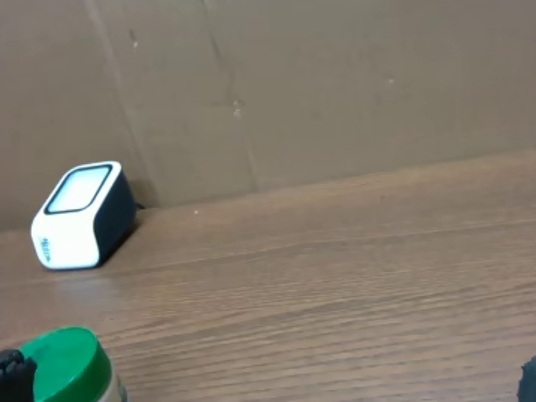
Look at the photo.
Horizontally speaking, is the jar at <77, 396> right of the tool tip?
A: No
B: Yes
A
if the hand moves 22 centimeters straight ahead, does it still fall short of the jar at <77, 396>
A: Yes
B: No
B
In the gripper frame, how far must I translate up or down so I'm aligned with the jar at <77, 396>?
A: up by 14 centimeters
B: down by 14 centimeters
B
